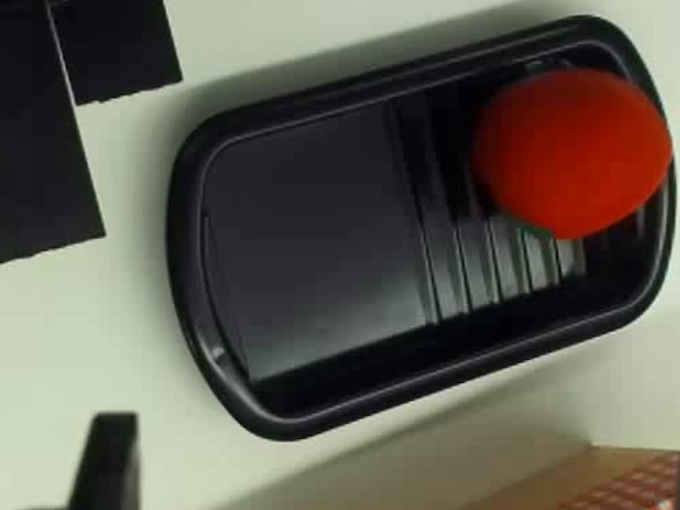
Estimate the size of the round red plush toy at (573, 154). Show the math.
Actual size ≈ 7.6 cm
Edge pixels: (527, 80), (617, 223)
Apparent size = √((617 - 527)² + (223 - 80)²) = 169 px
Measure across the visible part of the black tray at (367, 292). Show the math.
Actual size ≈ 15.4 cm
Edge pixels: (381, 70), (466, 379)
Apparent size = √((466 - 381)² + (379 - 70)²) = 320 px
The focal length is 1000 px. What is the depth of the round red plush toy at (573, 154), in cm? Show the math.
Depth = focal length · actual size / apparent size = 1000 · 7.6 / 169 = 45.0 cm
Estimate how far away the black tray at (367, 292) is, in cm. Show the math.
Depth = focal length · actual size / apparent size = 1000 · 15.4 / 320 = 48.1 cm
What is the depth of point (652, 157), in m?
0.436
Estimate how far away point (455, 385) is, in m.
0.490
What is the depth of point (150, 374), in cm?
47.9
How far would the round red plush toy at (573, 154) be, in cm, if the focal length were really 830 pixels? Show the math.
Depth = focal length · actual size / apparent size = 830 · 7.6 / 169 = 37.3 cm
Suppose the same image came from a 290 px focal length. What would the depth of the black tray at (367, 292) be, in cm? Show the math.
Depth = focal length · actual size / apparent size = 290 · 15.4 / 320 = 14.0 cm
